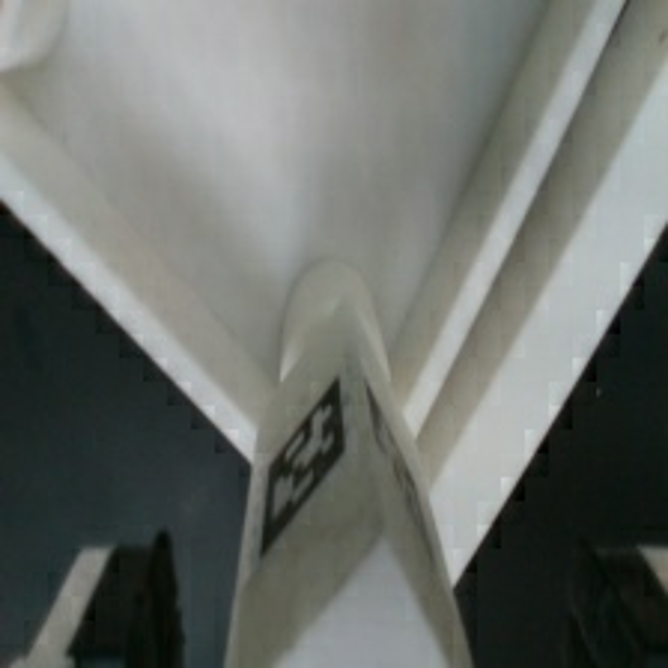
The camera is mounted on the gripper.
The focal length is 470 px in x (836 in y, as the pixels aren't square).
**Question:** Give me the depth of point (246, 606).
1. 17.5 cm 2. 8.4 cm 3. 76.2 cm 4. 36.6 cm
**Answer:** 2.

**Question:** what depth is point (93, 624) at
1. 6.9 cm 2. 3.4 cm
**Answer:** 1.

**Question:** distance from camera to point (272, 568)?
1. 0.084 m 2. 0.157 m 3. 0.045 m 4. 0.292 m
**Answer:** 1.

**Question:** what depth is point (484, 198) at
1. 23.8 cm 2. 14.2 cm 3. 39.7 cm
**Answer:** 2.

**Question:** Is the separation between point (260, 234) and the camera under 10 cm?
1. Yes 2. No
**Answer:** 2.

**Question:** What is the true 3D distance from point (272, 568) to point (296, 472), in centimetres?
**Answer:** 1.5 cm

